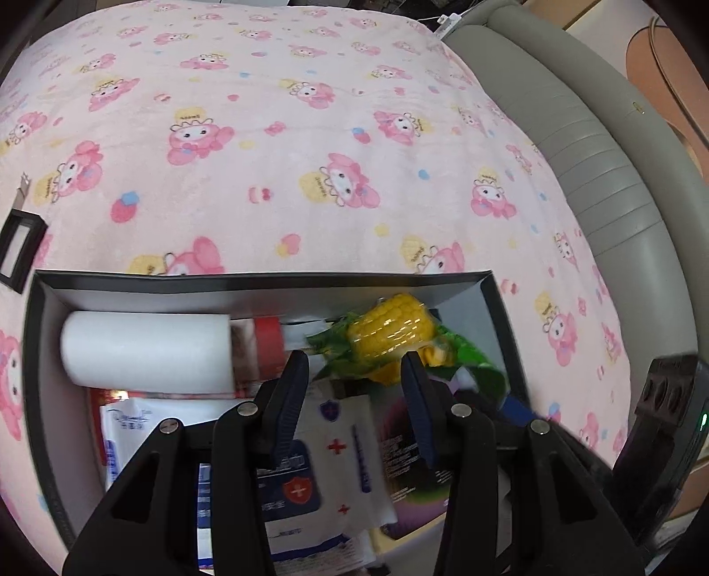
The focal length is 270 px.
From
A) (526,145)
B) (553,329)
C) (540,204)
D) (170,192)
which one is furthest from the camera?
(526,145)

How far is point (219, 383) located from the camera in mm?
114

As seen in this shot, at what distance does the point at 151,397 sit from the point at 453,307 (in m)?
0.234

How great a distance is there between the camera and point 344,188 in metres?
0.286

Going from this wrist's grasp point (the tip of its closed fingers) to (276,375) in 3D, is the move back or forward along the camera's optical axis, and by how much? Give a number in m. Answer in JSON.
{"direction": "forward", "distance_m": 0.026}

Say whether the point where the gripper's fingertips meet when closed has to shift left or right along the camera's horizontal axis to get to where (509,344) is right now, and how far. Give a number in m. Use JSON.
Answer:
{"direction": "right", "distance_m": 0.120}

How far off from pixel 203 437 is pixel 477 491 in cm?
7.8

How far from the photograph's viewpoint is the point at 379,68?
43.3cm

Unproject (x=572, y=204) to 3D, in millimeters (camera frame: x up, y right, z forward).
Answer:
(195, 509, 456)

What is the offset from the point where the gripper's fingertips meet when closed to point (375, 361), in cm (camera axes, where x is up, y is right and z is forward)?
(-0.6, 1.3, 1.9)

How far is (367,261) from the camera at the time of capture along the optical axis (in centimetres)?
26.5

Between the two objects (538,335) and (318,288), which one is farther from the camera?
(538,335)

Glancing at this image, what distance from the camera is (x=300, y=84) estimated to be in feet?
1.101

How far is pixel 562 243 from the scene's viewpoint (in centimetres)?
37.8

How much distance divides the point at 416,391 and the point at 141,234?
0.763ft

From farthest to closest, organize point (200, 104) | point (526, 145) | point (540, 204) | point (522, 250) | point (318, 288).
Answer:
point (526, 145) > point (540, 204) > point (522, 250) > point (200, 104) > point (318, 288)

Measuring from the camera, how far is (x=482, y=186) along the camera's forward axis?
1.164 feet

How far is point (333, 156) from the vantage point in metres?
0.299

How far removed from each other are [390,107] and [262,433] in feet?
1.541

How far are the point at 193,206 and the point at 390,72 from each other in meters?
0.488

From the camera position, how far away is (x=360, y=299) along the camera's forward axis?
0.169 m

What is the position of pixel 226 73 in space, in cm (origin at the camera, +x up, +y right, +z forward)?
(32.8, -19.2, 28.3)

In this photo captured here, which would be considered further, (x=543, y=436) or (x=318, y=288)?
(x=318, y=288)

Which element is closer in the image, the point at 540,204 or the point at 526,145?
the point at 540,204

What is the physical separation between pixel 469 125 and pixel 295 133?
337 millimetres

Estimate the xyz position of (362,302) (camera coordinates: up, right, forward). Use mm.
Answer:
(-9, 6, 177)

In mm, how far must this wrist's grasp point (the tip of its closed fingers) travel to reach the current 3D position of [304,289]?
43
